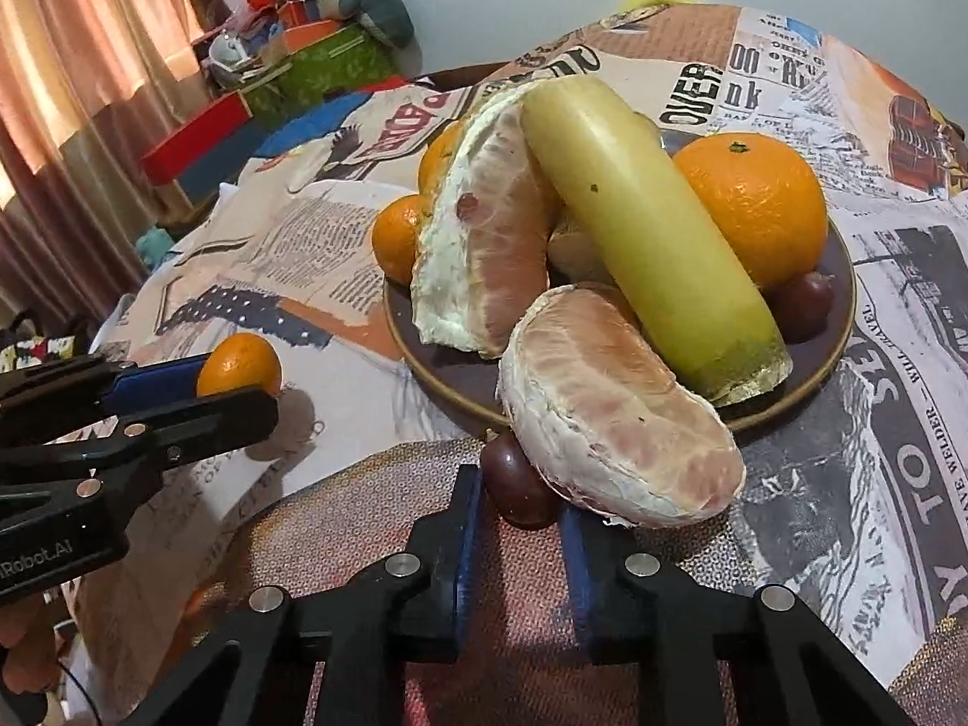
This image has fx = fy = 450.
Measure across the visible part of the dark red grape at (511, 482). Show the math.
True size ≈ 2.8 cm
Edge pixels: (485, 446), (545, 528)
Size in pixels = √((545 − 485)² + (528 − 446)²) = 102 px
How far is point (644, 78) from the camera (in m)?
0.36
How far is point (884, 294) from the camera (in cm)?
13.7
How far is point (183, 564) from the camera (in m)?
0.12
